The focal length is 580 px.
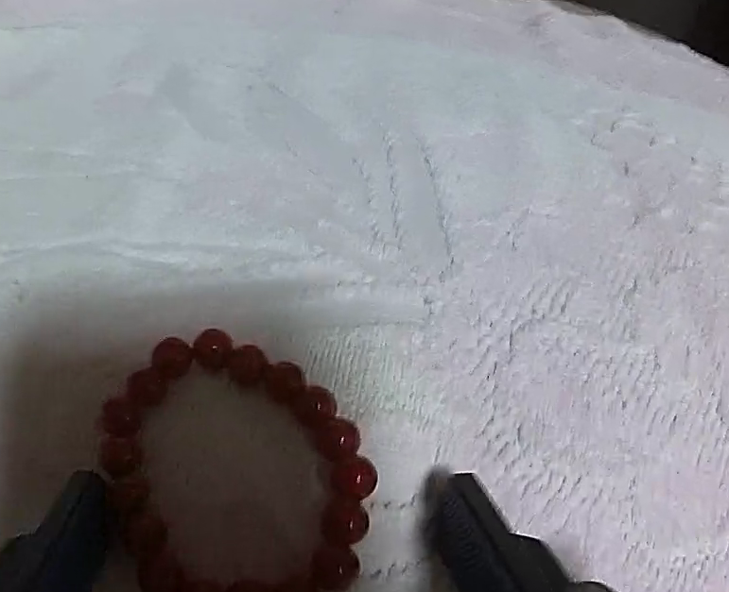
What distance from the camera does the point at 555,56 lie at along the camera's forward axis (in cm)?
31.6

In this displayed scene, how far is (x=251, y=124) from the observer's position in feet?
0.731

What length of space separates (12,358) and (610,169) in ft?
0.763

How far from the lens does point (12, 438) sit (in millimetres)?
118

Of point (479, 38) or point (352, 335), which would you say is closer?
point (352, 335)

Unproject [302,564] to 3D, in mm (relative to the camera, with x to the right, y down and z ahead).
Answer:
(-11, 52, 104)

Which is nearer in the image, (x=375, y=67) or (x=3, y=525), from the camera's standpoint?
(x=3, y=525)

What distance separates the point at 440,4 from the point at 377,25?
0.078 meters

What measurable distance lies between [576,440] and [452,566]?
0.052m

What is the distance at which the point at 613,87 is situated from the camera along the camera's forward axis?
0.297m

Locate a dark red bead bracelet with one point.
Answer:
(211,345)

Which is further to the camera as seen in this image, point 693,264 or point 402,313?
point 693,264

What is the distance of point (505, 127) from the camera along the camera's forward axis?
0.792 feet

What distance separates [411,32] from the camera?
313 mm

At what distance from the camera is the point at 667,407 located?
150mm

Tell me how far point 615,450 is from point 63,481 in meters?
0.135

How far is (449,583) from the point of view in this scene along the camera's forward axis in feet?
0.363

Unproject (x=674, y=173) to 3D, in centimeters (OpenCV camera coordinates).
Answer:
(14.7, -5.8, 24.0)
